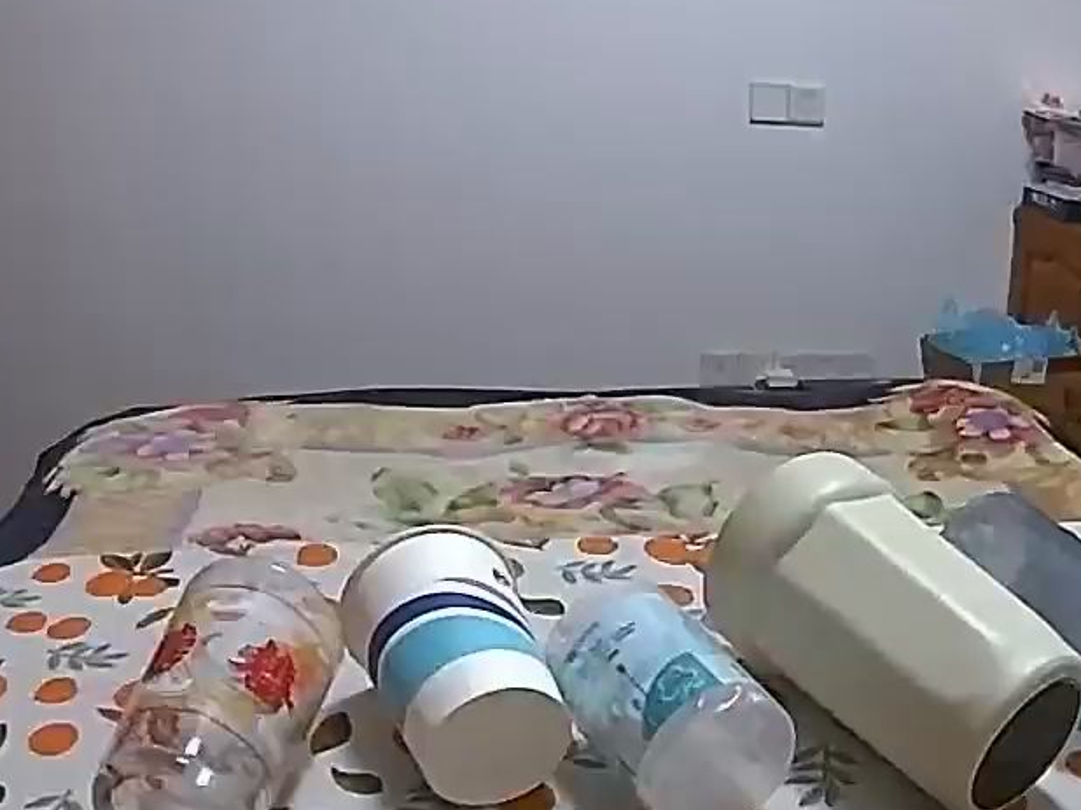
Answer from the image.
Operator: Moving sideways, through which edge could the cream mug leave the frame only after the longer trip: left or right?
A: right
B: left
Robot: B: left
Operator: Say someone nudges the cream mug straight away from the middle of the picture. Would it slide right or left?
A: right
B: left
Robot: A: right
